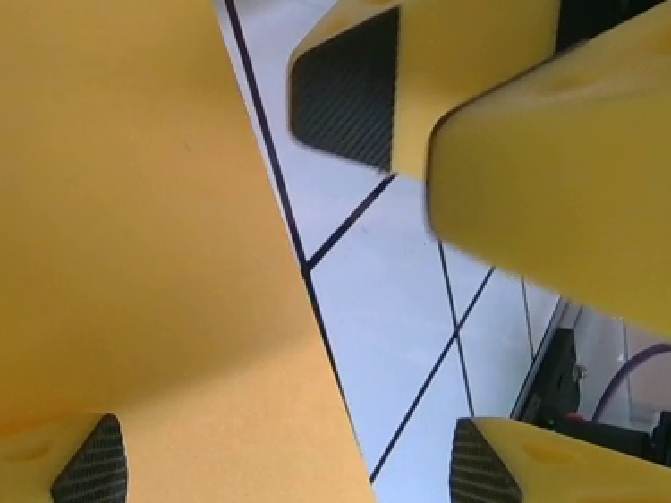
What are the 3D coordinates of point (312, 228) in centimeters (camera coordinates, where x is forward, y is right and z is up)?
(23.7, -0.8, 0.8)

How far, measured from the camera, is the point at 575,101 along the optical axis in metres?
0.071

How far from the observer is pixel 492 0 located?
127mm

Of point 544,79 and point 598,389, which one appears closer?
point 544,79

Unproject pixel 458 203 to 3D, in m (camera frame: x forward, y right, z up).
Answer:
(0.080, 0.014, 0.005)

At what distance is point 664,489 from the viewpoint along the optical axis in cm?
7.4

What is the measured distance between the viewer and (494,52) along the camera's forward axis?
0.131 meters

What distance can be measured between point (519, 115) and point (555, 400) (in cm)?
45.0

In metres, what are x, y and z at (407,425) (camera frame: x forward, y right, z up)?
(0.312, 0.030, -0.073)

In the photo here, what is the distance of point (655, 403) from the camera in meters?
0.790

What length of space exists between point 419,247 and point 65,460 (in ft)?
0.808

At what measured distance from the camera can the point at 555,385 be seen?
491mm

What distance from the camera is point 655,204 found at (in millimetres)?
71

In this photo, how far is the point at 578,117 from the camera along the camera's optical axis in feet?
0.233

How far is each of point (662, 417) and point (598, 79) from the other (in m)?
0.414

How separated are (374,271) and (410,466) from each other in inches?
3.79

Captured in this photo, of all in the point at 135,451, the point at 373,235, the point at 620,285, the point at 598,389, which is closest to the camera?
the point at 620,285

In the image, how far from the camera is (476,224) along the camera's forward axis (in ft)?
0.261

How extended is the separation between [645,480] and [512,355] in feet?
1.210

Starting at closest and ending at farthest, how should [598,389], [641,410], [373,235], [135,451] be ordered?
[135,451] → [373,235] → [598,389] → [641,410]

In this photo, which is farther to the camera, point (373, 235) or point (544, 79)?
point (373, 235)

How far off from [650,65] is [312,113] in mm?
58
